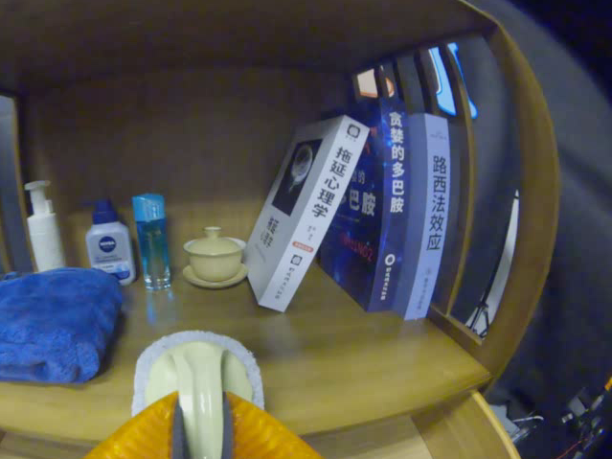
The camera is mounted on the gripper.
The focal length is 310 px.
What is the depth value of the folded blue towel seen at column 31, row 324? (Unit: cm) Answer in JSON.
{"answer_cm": 15.5}
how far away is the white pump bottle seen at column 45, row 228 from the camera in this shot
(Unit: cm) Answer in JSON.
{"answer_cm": 30.8}
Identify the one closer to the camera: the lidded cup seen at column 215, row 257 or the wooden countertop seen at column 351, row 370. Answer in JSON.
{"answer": "wooden countertop"}
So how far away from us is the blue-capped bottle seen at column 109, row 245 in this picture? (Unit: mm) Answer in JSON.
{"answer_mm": 345}
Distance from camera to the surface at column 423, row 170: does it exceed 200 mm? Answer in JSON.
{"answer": true}
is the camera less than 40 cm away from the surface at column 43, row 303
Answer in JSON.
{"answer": true}
